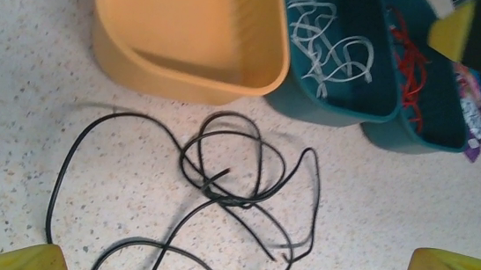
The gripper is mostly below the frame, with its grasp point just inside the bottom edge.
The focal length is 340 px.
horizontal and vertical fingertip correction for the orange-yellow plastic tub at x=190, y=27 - 4.5 cm to the left, 1.9 cm up
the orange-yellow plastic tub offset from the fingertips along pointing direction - 27.5 cm
